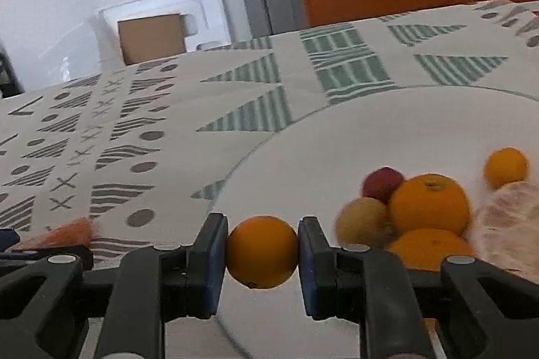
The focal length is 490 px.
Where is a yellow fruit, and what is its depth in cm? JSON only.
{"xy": [506, 166], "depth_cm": 22.7}
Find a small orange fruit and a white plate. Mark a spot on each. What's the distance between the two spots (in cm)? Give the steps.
Small orange fruit: at (261, 245), depth ≈ 11.5 cm
White plate: at (311, 166), depth ≈ 26.6 cm
Gap in the image plane ≈ 2.6 cm
Depth gap = 26.6 − 11.5 = 15.1 cm
Straight-line distance = √(gap in the image plane² + depth gap²) = √(2.6² + 15.1²) = 15.3 cm
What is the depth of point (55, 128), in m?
0.436
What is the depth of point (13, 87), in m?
1.794
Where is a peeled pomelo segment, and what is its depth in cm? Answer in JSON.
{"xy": [510, 224], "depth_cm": 19.6}
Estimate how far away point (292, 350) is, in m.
0.168
